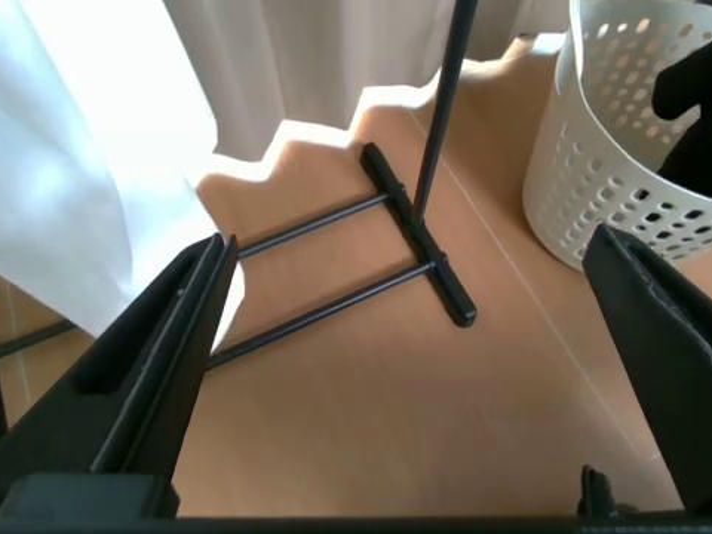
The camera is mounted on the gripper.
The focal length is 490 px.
1. Say whether the spot at pixel (559, 491) is located less than 300 millimetres from the camera that shot this. True or false?
False
2. From this vantage point, how far off is the spot at pixel (371, 419)?
Estimated at 770 millimetres.
3. In this picture, how far from the camera is the spot at pixel (488, 330)?
Approximately 827 millimetres.
4. I want to know how far the spot at pixel (577, 114) is from the camera.
Close to 609 millimetres.
5. What's the camera's distance to the spot at pixel (269, 404)?
Maybe 782 millimetres.
6. Camera distance of the spot at pixel (561, 500)?
713 millimetres.
7. If I'm looking through this camera, how far away is the spot at pixel (31, 355)?
It's roughly 831 millimetres from the lens.
